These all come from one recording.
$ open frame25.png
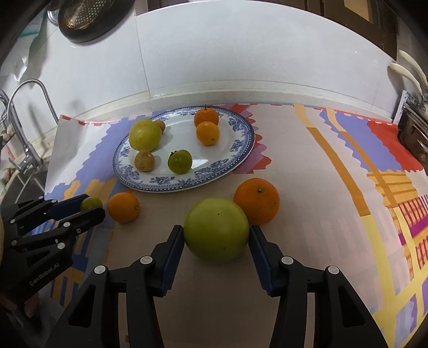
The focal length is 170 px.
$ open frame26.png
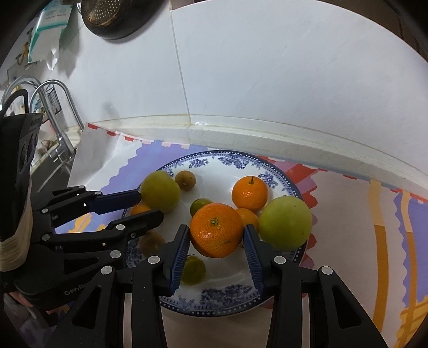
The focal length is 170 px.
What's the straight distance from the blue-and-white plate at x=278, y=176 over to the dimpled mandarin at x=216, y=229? About 13 centimetres
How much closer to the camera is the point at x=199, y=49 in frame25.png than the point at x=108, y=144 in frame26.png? 7 centimetres
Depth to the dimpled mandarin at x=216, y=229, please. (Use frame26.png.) About 11 centimetres
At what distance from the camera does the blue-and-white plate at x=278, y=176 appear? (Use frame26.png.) About 20 centimetres
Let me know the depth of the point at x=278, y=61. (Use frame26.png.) About 15 centimetres
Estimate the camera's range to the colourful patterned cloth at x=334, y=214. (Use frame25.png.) About 14 centimetres
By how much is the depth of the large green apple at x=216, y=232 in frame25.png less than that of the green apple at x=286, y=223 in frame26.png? 2 centimetres
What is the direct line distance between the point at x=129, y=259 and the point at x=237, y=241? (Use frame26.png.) About 12 centimetres
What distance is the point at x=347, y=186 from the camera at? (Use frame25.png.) About 17 centimetres
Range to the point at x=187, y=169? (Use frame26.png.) About 24 centimetres
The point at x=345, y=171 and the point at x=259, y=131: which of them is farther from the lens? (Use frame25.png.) The point at x=259, y=131
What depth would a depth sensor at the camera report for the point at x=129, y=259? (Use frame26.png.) About 14 centimetres
